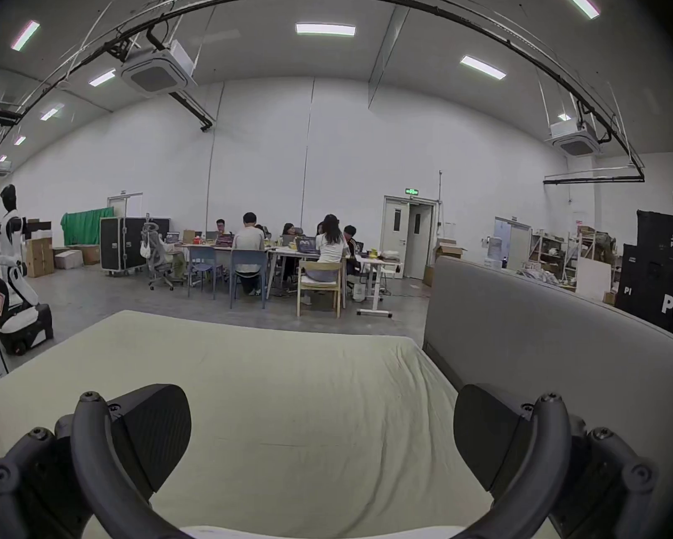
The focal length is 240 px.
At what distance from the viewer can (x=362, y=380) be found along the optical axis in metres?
0.898

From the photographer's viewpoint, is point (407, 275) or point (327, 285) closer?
point (327, 285)

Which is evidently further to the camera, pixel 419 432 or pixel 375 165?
pixel 375 165

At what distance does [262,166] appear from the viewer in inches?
215.33

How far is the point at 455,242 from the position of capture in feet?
20.249

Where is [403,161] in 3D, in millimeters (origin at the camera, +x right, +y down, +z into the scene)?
(1810, -2887, 5787)

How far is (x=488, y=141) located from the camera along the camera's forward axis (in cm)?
588.8

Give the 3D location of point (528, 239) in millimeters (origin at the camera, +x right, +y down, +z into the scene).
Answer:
(6745, -1073, 6529)

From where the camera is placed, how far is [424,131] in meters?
5.703

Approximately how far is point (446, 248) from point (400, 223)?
138.1cm

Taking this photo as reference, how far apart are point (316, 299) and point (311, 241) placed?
36.29 inches

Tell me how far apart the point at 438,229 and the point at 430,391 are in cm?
609.1

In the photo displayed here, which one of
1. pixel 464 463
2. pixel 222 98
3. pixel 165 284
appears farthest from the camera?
pixel 222 98

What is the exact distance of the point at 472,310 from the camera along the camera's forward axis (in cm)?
83.7

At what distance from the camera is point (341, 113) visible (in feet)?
17.847

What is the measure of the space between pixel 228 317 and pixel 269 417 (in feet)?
7.326

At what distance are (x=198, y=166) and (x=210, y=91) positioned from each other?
2.383 metres

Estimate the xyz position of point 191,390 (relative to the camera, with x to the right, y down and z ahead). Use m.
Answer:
(-0.514, 0.433, 0.670)

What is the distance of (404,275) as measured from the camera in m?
6.739

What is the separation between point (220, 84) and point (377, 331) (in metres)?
7.481

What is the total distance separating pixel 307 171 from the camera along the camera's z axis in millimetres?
5602

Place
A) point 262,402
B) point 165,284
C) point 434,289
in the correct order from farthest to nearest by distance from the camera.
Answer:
point 165,284, point 434,289, point 262,402

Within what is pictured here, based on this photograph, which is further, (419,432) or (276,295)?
(276,295)
